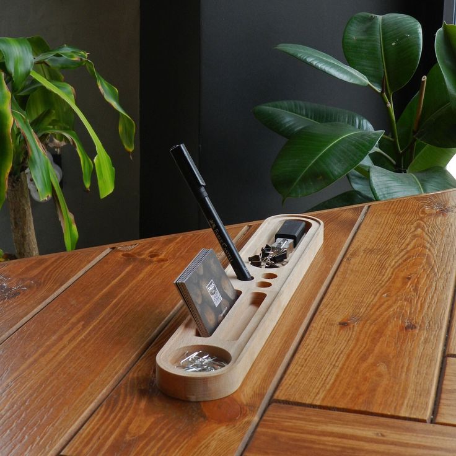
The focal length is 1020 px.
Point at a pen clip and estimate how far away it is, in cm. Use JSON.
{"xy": [187, 165], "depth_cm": 89.6}
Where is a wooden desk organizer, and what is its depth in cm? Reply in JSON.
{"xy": [240, 318], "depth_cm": 85.8}
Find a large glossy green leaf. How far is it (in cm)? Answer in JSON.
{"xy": [101, 152], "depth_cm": 153.5}
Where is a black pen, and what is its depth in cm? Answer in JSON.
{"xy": [209, 209], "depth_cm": 91.1}
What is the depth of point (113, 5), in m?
2.151
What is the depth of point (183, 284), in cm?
81.1
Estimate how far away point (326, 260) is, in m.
1.006
